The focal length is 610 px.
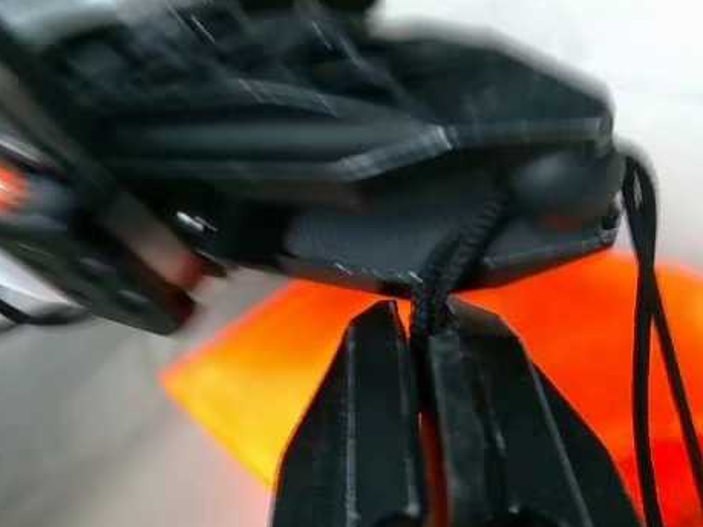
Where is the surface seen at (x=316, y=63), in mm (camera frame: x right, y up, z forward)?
(-5, 29, 86)

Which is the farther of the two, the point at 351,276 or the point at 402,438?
the point at 351,276

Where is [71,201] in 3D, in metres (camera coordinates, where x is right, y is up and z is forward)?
(-0.043, 0.009, 0.092)

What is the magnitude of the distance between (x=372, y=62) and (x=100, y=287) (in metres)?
0.06

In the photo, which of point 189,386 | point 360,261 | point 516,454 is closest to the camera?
point 516,454

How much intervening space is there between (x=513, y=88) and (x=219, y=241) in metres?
0.05

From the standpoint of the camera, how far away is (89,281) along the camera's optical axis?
0.342ft

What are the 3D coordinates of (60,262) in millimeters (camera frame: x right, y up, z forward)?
(-49, 0, 101)

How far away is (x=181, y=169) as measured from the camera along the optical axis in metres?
0.09

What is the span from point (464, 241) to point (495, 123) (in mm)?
16

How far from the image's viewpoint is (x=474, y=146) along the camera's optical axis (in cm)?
7.6

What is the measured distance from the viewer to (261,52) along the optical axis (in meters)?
0.09

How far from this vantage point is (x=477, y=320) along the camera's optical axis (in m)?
0.08

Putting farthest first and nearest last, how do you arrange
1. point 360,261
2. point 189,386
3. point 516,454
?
point 189,386 > point 360,261 > point 516,454

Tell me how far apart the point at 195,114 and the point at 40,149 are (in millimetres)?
24

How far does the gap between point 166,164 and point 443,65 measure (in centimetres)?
4.2

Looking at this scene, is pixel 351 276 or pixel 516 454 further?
pixel 351 276

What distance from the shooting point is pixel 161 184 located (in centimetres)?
9.3

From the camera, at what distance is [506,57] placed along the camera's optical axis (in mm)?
86

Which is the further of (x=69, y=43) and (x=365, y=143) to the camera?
(x=69, y=43)

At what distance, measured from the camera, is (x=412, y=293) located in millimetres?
80

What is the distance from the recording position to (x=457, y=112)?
0.08m
